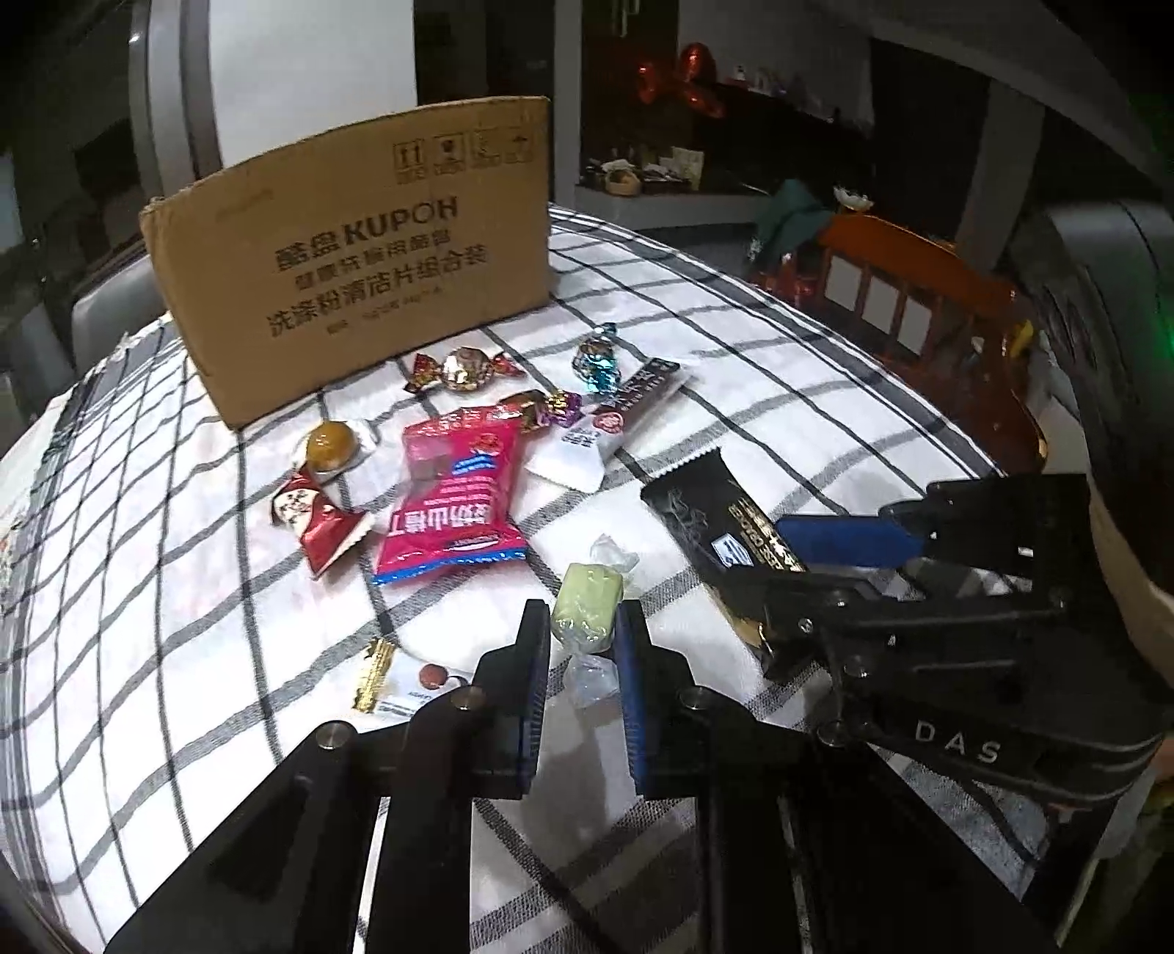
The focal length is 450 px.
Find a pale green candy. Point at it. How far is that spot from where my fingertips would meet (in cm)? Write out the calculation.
Where the fingertips would meet: pixel (580, 616), depth ≈ 13.1 cm
Pale green candy: pixel (593, 591), depth ≈ 12.5 cm
Ahead = object depth - fingertip depth = 12.5 - 13.1 = -0.6 cm
Right of the fingertips ≈ 0.3 cm
Down from the fingertips ≈ -0.9 cm
Total distance = √(ahead² + right² + down²) = √((-0.6)² + 0.3² + (-0.9)²) = 1.1 cm
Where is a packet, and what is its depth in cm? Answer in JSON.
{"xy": [450, 518], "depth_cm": 15.5}
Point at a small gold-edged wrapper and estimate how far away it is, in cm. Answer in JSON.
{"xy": [376, 657], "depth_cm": 13.4}
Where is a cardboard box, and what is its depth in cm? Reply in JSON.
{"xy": [352, 246], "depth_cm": 18.9}
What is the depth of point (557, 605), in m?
0.125
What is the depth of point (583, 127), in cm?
183.0
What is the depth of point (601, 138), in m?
1.911
